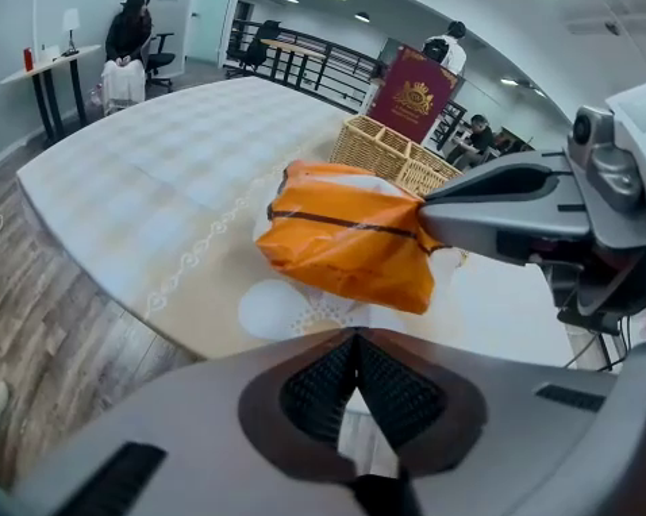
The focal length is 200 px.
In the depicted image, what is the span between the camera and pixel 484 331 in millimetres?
238

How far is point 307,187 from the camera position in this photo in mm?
124

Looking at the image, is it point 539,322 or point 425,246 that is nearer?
point 425,246

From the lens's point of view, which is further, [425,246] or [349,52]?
[349,52]

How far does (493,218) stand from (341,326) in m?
0.164

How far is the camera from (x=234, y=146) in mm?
318

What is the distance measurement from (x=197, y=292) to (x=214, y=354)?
0.058 meters

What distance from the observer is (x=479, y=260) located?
1.097ft

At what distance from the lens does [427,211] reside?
4.63 inches

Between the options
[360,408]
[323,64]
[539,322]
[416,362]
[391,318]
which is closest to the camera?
[416,362]

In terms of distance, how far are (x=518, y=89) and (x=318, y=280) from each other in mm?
6702

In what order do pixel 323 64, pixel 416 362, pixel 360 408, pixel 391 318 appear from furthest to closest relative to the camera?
pixel 323 64 > pixel 391 318 > pixel 360 408 > pixel 416 362

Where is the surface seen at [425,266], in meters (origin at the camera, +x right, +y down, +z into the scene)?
(0.077, 0.008, 0.144)

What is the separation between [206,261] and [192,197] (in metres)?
0.096

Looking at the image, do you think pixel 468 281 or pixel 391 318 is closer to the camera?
pixel 391 318

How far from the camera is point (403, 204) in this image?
0.123m

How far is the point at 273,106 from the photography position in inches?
18.55

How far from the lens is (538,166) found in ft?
0.249

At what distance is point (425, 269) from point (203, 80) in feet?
12.122

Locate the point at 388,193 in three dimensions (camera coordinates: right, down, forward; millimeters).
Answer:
(42, -41, 122)

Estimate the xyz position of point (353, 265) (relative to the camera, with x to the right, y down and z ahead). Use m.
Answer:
(0.019, 0.005, 0.131)

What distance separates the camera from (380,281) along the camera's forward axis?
0.460 feet

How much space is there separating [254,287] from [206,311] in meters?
0.050
